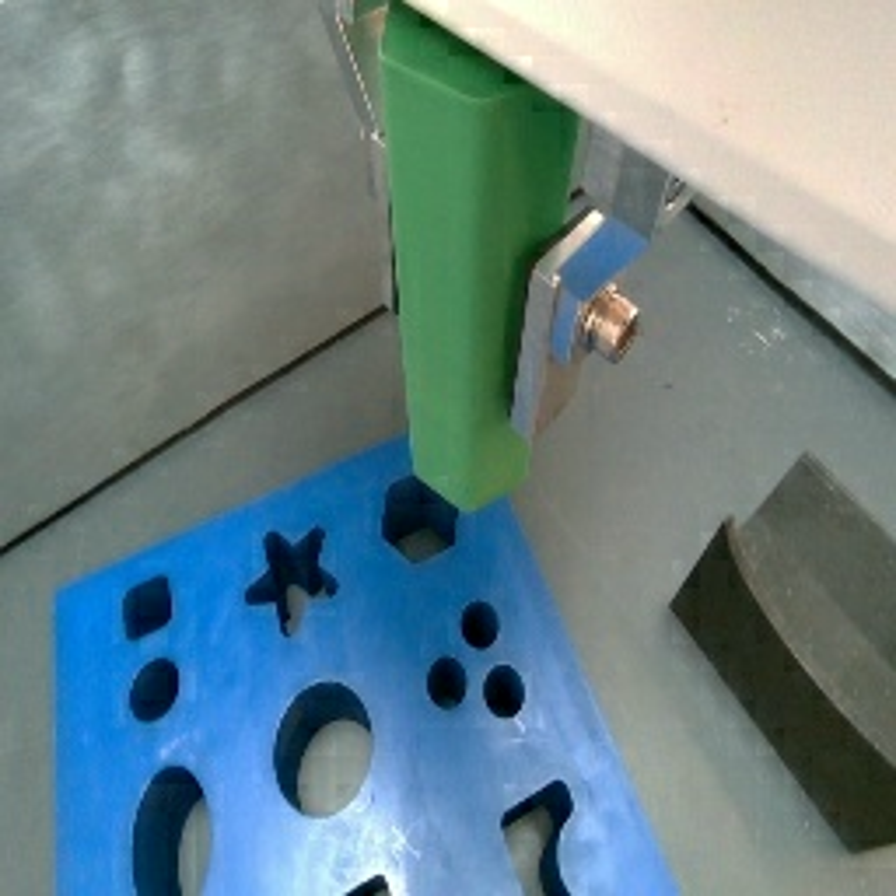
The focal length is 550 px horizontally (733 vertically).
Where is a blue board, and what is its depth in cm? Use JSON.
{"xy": [180, 677], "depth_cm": 25.3}
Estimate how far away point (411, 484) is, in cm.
30.7
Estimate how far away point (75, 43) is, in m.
0.320
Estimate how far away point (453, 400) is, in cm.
14.3
